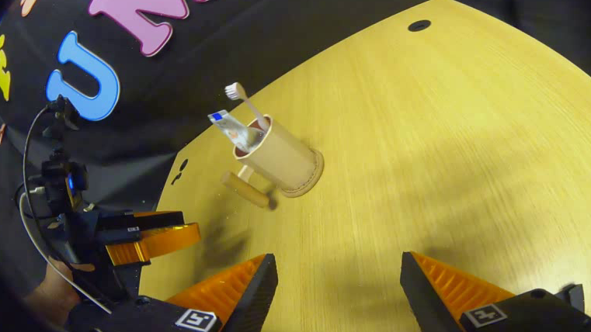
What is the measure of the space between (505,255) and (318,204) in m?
0.233

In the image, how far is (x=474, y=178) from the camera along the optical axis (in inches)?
7.70

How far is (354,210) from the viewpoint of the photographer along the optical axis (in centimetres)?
28.0

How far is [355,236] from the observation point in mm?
259

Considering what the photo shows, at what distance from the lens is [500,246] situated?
14.5cm

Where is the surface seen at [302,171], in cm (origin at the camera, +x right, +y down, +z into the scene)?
(1.0, 0.8, 34.8)

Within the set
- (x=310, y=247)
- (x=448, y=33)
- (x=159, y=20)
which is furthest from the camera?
(x=159, y=20)

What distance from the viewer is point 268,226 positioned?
0.365 meters

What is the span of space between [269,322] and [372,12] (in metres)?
0.726

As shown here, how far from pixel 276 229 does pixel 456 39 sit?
459 millimetres

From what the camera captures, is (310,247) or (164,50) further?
(164,50)

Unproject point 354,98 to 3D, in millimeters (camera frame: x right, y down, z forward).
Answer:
(98, -128, 399)

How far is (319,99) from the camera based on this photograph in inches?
18.36

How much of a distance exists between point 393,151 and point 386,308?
20.3 centimetres

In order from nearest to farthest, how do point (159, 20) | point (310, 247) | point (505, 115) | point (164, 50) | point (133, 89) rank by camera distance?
point (505, 115) < point (310, 247) < point (159, 20) < point (164, 50) < point (133, 89)

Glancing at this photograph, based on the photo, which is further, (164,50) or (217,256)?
(164,50)

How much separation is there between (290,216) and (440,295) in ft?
0.880

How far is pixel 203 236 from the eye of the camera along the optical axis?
18.76 inches

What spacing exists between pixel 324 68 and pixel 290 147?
1.000 ft

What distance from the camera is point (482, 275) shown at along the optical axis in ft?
0.470

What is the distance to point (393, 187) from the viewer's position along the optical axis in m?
0.261

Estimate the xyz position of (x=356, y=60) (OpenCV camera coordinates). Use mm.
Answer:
(122, -249, 469)
